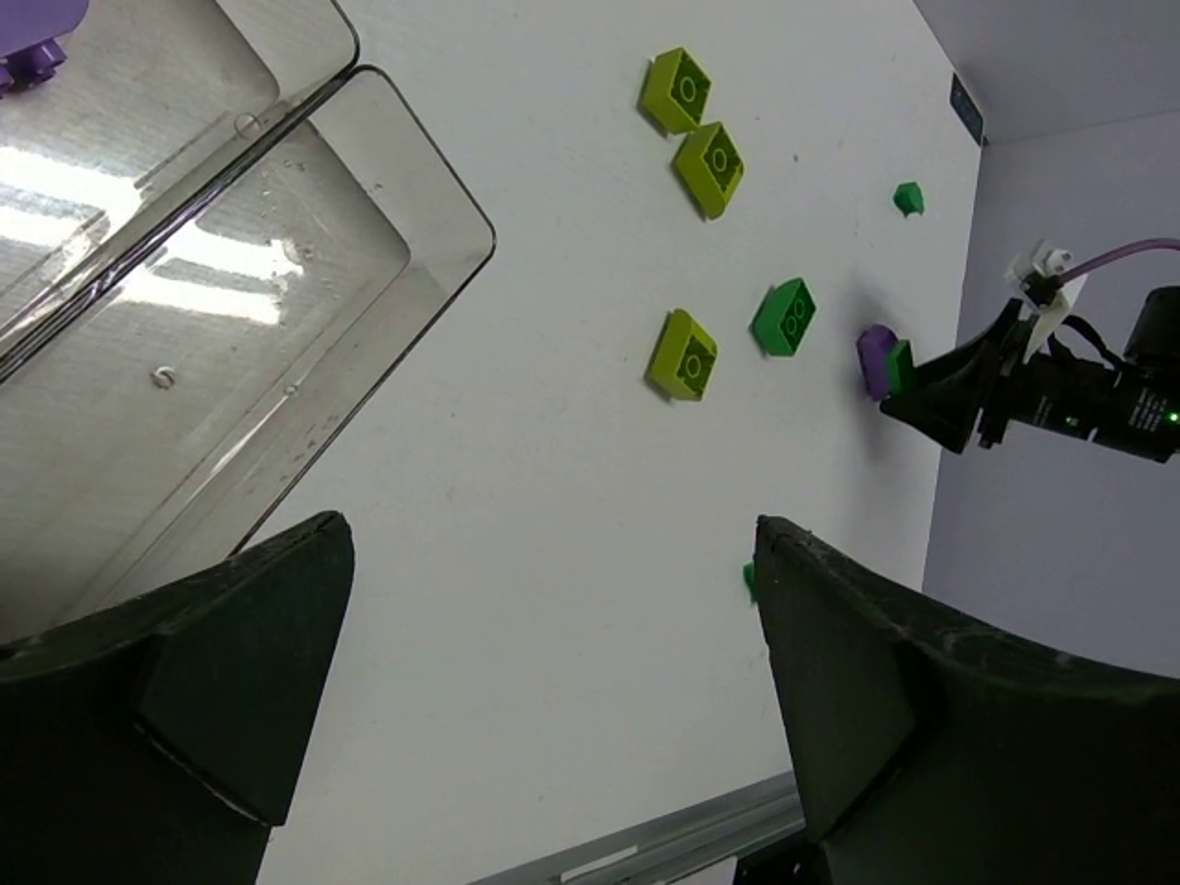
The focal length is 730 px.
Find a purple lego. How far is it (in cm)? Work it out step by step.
Position in the image: (874, 345)
Opposite edges: (877, 325), (877, 401)
Apparent span = 401 - 325 = 76 px
Real span ≈ 6.7 cm
Distance = focal length * real span / apparent span = 730 * 6.7 / 76 = 64.4 cm
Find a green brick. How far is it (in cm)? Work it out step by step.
Position in the image: (784, 318)
Opposite edges: (767, 352), (802, 281)
Apparent span = sqrt((802 - 767)^2 + (352 - 281)^2) = 79 px
Real span ≈ 5.5 cm
Distance = focal length * real span / apparent span = 730 * 5.5 / 79 = 50.8 cm
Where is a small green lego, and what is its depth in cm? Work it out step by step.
Position in the image: (686, 351)
Opposite edges: (670, 397), (696, 324)
Apparent span = sqrt((696 - 670)^2 + (397 - 324)^2) = 77 px
Real span ≈ 4.6 cm
Distance = focal length * real span / apparent span = 730 * 4.6 / 77 = 43.6 cm
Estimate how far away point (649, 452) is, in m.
0.448
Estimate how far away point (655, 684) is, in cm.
47.4
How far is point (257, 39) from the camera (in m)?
0.267
